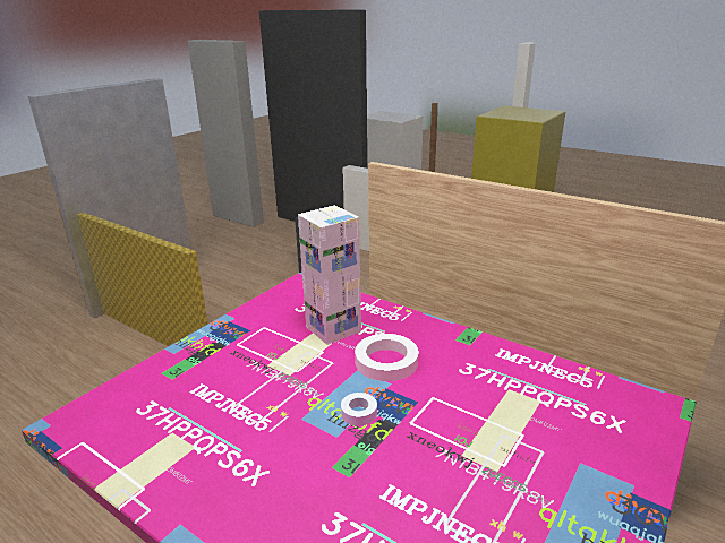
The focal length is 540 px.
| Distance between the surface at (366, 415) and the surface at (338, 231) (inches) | 12.8 |
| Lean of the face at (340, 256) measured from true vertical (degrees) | 0 |
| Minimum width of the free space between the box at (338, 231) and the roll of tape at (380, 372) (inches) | 2.1 |
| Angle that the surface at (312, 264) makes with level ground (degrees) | 90 |
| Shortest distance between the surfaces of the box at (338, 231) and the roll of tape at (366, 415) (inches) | 6.9 |
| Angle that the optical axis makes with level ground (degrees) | 27 |
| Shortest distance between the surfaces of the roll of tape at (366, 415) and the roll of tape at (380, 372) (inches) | 2.4 |
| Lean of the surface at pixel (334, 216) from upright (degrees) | 89 |
